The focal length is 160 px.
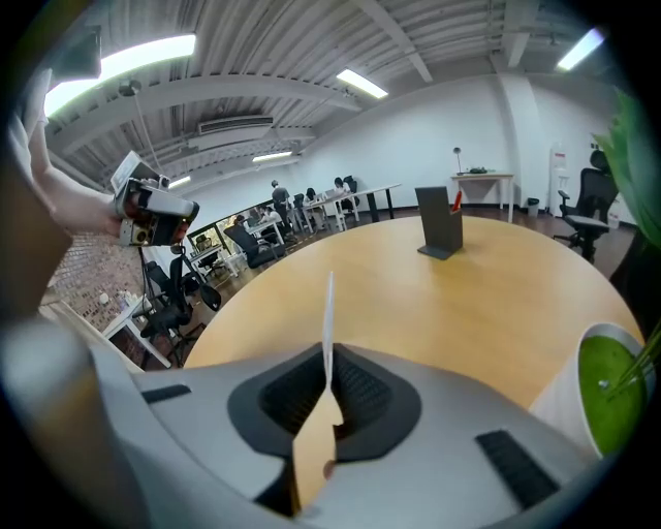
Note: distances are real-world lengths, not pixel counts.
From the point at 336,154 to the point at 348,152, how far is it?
435mm

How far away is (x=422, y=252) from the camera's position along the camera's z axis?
0.357m

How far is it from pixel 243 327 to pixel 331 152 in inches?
196.83

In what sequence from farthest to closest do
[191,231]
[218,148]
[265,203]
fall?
[265,203]
[191,231]
[218,148]

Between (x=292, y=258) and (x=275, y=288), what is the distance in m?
0.210

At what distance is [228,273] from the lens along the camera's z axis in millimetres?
3594

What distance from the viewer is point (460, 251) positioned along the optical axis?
31.1cm

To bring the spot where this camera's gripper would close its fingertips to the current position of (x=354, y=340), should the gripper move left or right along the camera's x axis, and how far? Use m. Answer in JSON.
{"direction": "right", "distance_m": 0.044}

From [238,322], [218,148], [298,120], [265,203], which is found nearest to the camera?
[238,322]

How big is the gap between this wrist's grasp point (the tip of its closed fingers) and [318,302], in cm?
22.5

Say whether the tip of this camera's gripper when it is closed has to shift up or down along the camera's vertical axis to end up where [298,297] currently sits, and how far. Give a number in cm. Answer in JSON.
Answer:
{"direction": "down", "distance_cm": 3.2}

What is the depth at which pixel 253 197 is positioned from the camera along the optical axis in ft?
15.850

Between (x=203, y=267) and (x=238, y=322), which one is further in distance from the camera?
(x=203, y=267)

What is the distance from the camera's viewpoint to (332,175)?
4.438 meters

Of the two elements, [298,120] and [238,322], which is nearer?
[238,322]

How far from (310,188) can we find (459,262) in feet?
14.147

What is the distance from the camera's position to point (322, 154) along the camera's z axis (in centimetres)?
420.4

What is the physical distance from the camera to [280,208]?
3.738 m

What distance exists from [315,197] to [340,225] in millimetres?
1093

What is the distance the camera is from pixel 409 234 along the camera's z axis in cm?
49.1

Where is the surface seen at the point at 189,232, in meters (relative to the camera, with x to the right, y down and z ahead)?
(-4.240, -0.895, 3.702)

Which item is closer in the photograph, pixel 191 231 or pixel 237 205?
pixel 191 231

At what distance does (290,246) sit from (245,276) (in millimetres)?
1362

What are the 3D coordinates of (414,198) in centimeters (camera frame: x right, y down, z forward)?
(202.4, -151.9, 327.6)

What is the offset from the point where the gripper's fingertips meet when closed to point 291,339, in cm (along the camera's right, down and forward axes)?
(-6.0, 8.4, 14.9)

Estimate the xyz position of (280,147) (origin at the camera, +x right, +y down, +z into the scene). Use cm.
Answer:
(-170.4, -399.1, 450.4)

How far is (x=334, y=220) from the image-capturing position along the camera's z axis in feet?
16.715
